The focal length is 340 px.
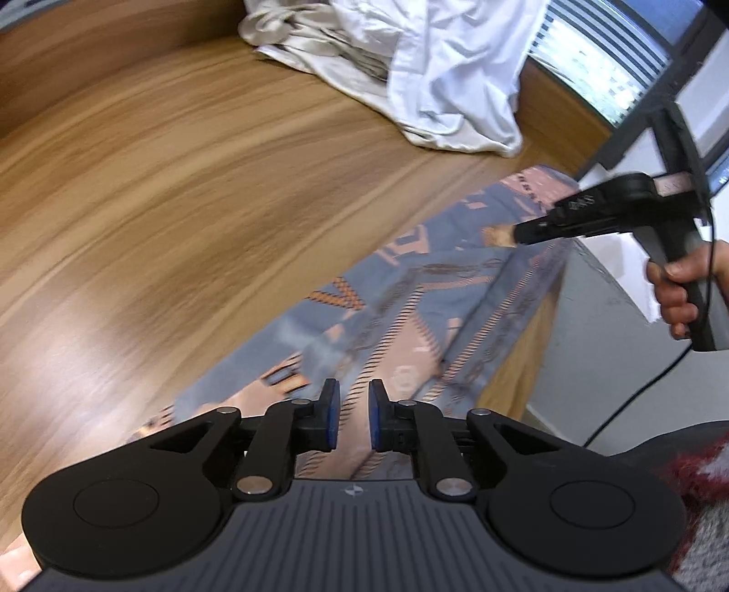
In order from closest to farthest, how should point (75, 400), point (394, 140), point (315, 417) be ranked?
point (315, 417) → point (75, 400) → point (394, 140)

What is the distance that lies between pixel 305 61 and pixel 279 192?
25.5cm

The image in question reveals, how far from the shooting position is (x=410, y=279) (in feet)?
0.830

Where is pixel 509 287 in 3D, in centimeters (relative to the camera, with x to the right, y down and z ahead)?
(13.9, -1.5, 28.8)

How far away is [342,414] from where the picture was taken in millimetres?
188

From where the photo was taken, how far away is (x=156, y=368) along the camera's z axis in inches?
6.52

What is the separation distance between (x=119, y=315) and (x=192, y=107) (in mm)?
238

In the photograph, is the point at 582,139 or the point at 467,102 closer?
the point at 467,102

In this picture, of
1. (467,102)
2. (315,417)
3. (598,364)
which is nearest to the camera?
(315,417)

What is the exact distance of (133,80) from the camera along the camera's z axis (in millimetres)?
278

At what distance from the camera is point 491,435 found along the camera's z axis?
0.079 meters

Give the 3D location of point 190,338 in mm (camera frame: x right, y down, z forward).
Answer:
(-97, 20, 181)

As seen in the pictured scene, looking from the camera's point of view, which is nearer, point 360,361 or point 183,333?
point 183,333

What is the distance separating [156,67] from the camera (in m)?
0.302

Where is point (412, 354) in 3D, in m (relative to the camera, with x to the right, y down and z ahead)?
(0.036, 0.034, 0.222)

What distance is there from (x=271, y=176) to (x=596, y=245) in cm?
74.3

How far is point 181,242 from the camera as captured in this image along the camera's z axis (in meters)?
0.207

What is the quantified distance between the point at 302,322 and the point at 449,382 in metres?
0.106

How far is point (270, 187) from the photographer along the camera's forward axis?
0.255 m

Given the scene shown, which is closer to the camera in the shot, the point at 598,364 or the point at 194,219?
the point at 194,219

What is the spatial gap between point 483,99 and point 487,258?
272 mm

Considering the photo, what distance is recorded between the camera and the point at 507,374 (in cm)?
24.1

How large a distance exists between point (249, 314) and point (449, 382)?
138 mm
